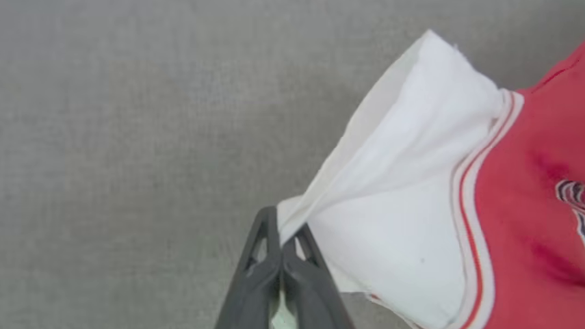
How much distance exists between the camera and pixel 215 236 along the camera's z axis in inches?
8.48

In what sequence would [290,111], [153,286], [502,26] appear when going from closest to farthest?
1. [153,286]
2. [290,111]
3. [502,26]

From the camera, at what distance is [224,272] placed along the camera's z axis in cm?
21.0

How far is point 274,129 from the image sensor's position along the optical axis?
0.796 ft

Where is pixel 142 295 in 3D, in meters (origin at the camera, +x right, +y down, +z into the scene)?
(-0.093, 0.081, 0.201)

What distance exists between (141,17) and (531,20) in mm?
333

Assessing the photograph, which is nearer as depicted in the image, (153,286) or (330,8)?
(153,286)

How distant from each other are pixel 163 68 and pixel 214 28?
54 millimetres

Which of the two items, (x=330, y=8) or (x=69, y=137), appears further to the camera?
(x=330, y=8)

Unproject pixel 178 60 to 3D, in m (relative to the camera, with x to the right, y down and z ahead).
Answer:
(-0.089, -0.080, 0.254)

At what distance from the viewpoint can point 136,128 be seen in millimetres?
233

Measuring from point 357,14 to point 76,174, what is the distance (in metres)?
0.25

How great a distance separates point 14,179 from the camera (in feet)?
0.71

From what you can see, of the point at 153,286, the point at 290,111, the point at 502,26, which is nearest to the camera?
the point at 153,286

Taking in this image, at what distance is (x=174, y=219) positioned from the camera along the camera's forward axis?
216mm

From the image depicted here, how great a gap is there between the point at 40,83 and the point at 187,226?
15.9 centimetres

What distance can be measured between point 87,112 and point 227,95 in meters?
0.10

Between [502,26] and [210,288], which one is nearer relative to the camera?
[210,288]

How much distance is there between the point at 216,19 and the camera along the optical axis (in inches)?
10.65

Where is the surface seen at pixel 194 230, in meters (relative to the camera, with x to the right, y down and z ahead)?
(-0.064, 0.043, 0.216)

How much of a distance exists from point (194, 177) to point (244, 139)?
0.04 m

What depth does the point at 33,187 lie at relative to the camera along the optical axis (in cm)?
21.6

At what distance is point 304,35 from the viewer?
275 mm
